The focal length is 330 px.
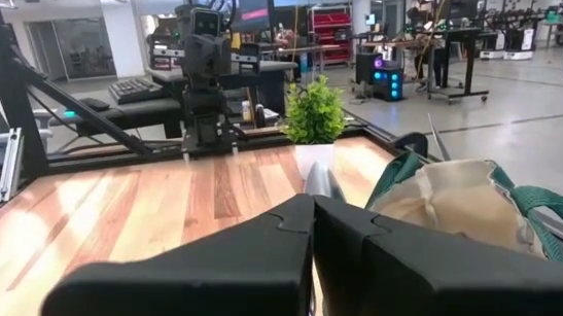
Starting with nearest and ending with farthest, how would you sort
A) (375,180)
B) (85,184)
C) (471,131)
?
(375,180), (85,184), (471,131)

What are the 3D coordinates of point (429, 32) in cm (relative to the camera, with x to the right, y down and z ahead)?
(202.5, -171.7, 453.2)

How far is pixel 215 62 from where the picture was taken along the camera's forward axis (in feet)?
1.74

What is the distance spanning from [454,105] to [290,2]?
2.78m

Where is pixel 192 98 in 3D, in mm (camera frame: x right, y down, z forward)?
(-185, -125, 696)

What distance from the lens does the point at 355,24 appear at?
5218 millimetres

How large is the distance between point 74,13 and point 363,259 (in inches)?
213.65

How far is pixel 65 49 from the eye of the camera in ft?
14.57

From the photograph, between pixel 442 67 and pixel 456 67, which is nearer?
pixel 442 67

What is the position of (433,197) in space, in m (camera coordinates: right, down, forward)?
(0.112, 0.029, 0.247)

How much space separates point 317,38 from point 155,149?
4975 millimetres

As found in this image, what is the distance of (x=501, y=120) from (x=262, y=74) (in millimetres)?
3561

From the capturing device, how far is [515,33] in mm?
5192

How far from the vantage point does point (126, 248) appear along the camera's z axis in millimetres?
430

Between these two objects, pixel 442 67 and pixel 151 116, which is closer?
pixel 151 116

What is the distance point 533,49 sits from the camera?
5.41 meters

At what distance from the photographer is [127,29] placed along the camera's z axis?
14.929 feet

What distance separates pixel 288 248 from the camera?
5.7 cm

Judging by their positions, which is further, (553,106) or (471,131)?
(553,106)

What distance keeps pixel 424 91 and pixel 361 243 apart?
18.688ft

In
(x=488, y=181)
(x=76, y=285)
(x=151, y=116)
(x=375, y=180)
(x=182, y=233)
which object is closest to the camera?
(x=76, y=285)

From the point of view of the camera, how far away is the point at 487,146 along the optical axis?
305.4 cm

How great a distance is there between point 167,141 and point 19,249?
0.44 metres
